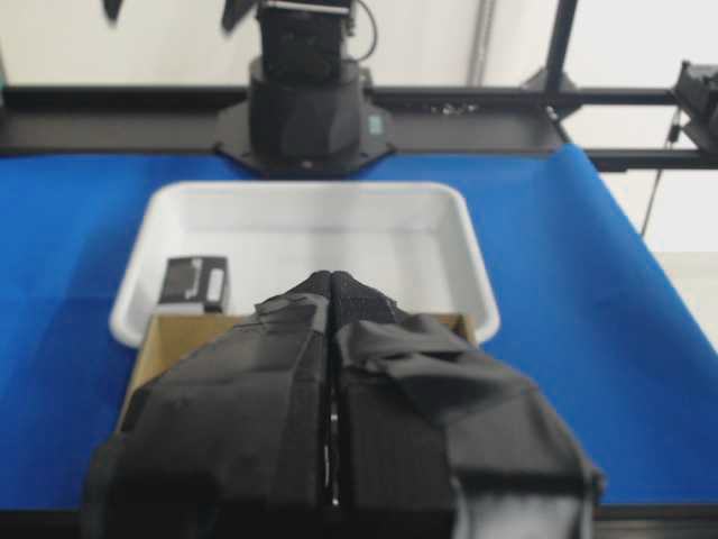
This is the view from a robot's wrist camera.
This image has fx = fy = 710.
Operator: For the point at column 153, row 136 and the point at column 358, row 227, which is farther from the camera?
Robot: the point at column 153, row 136
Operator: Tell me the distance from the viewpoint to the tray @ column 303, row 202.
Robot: 66.6 cm
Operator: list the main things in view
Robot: Gripper fingers, cardboard box, white tray, small dark box, blue table cover, black robot base, frame bars
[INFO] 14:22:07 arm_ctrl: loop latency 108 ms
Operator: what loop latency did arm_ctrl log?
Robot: 108 ms
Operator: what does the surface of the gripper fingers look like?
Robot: They're wrapped in black tape that looks wrinkled and creased.
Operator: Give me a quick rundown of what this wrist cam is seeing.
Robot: The gripper's black, tape-wrapped fingers fill the lower middle of the view, over an open cardboard box. Behind that is a white plastic tray with a small dark box on its left side, all on a blue-covered table. A black robot base is mounted at the far edge, with dark frame bars around it.
